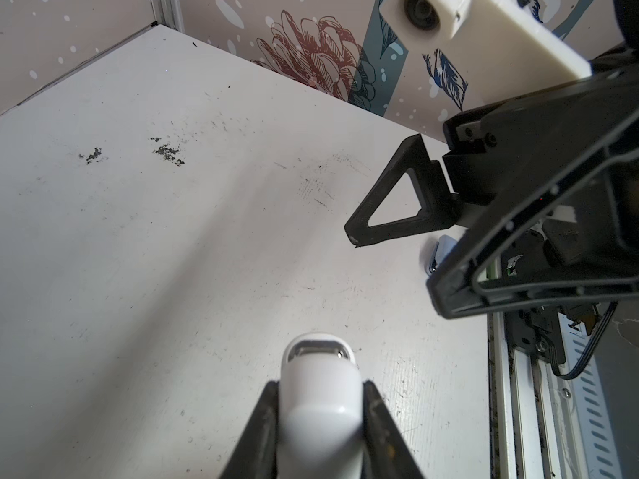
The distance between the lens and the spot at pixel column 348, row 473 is eight centimetres.
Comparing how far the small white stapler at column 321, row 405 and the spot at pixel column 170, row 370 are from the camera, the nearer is the small white stapler at column 321, row 405.
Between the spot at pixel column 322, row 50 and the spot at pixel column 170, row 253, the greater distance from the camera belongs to the spot at pixel column 322, row 50.
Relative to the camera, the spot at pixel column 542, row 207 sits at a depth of nine centimetres.
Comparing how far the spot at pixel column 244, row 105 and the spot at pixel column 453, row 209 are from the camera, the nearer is the spot at pixel column 453, row 209.
